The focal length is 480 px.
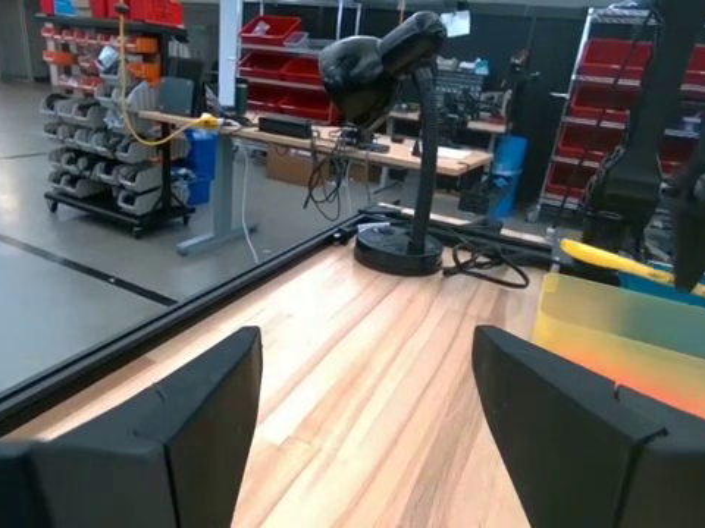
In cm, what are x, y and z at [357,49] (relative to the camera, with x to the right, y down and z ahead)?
(0.6, -28.4, 62.9)

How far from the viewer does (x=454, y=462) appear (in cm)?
33.1

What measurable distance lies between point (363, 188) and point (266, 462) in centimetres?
335.1

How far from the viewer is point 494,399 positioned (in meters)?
0.10

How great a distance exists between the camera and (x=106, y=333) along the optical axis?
1.94 m

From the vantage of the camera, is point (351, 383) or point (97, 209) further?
point (97, 209)

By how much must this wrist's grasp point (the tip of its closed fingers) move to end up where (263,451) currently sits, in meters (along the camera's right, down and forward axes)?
(-0.065, 0.107, 0.207)

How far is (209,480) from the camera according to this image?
7.1cm

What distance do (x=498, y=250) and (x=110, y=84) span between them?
2.83m

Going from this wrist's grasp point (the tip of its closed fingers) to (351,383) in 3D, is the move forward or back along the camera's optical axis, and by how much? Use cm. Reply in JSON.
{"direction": "forward", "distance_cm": 29.1}

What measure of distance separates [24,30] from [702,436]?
839.4 centimetres

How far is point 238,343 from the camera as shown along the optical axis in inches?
3.65

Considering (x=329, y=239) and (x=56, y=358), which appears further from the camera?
(x=56, y=358)

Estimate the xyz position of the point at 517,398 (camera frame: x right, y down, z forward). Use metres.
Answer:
(0.030, 0.025, 0.088)

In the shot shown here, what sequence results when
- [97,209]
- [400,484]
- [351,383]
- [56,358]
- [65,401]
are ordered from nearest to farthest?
[400,484] → [65,401] → [351,383] → [56,358] → [97,209]

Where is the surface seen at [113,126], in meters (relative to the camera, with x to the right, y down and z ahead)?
(-1.435, -0.825, 2.782)

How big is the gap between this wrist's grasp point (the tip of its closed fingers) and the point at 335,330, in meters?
0.37

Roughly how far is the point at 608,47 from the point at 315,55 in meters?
2.77

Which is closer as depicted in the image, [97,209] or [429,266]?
[429,266]

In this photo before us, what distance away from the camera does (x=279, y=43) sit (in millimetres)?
5250

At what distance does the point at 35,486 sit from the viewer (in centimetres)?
3.5

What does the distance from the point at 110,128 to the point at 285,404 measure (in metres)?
3.00

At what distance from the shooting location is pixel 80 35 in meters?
2.80

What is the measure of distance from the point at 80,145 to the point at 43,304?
1337 mm

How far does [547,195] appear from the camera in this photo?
471.7 centimetres

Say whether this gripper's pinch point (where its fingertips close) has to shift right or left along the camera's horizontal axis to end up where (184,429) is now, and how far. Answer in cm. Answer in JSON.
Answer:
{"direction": "left", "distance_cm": 2.7}

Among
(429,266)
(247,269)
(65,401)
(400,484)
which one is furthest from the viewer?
(429,266)
